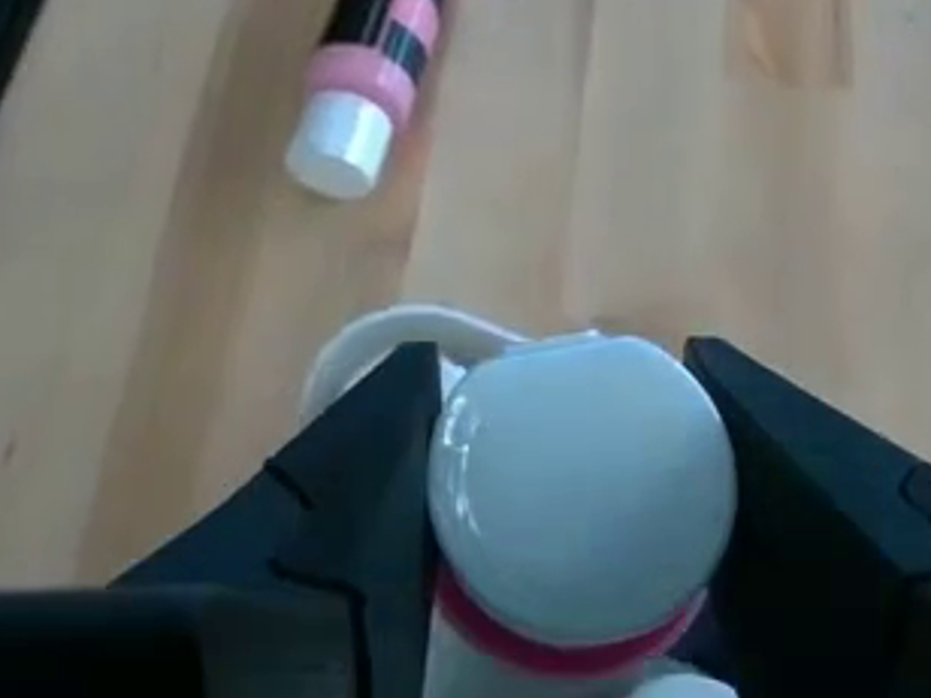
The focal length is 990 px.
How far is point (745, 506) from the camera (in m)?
0.085
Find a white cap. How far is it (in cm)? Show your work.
Pixel: (584, 457)
Edges: (580, 336), (580, 645)
Size in the image = 645 − 336 = 309 px
Actual size ≈ 2.6 cm
Distance from the camera = focal length × actual size / size in the image = 990 × 2.6 / 309 = 8.3 cm
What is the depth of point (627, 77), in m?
0.323
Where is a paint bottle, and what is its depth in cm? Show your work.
Pixel: (382, 31)
Edges: (328, 30), (428, 64)
Size in the image = √((428 − 328)² + (64 − 30)²) = 106 px
Actual size ≈ 3.1 cm
Distance from the camera = focal length × actual size / size in the image = 990 × 3.1 / 106 = 29.0 cm
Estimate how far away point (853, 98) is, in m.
0.319
